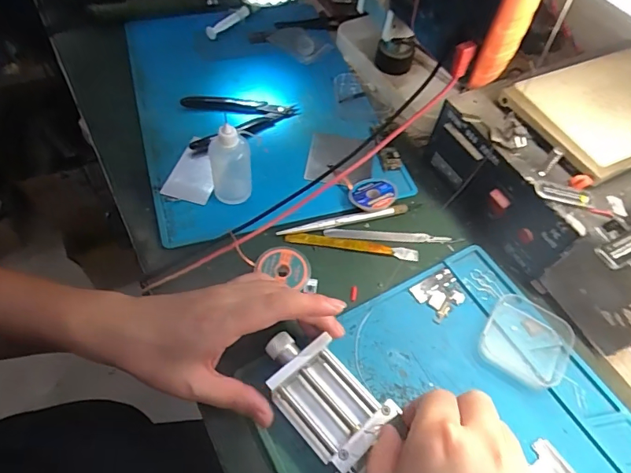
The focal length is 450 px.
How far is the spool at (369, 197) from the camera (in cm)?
43.6
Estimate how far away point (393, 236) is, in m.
0.421
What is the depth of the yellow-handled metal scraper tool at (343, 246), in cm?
41.4
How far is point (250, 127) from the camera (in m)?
0.474
